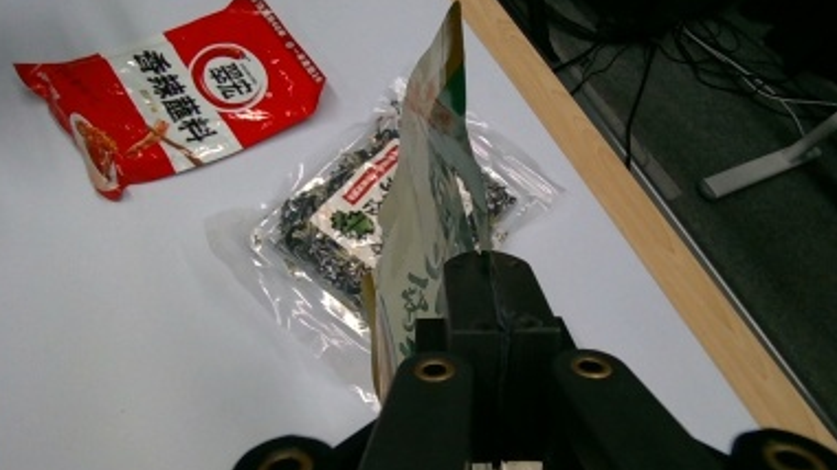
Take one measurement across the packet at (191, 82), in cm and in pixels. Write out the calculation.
Actual span ≈ 21.0 cm
Endpoints: (68, 131), (297, 42)
Apparent span = sqrt((297 - 68)^2 + (131 - 42)^2) = 246 px
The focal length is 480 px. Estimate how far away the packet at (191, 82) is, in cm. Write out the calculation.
Distance from the camera = focal length * actual span / apparent span = 480 * 21.0 / 246 = 41.0 cm
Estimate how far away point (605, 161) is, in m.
0.519
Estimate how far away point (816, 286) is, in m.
1.346
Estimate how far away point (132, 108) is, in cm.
40.3
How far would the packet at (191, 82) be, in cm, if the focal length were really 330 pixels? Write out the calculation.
Distance from the camera = focal length * actual span / apparent span = 330 * 21.0 / 246 = 28.2 cm
